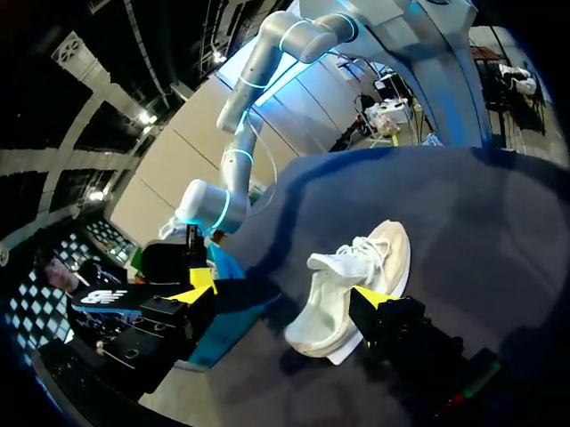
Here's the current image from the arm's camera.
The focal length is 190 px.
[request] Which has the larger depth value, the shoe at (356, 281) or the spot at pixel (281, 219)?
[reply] The spot at pixel (281, 219)
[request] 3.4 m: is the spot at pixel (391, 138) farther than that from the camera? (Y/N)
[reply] N
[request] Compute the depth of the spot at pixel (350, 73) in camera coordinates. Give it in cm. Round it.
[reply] 217 cm
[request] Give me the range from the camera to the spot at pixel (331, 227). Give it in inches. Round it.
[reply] 20 in
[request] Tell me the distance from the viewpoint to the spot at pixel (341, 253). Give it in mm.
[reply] 295 mm
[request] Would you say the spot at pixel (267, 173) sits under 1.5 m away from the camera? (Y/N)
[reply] N
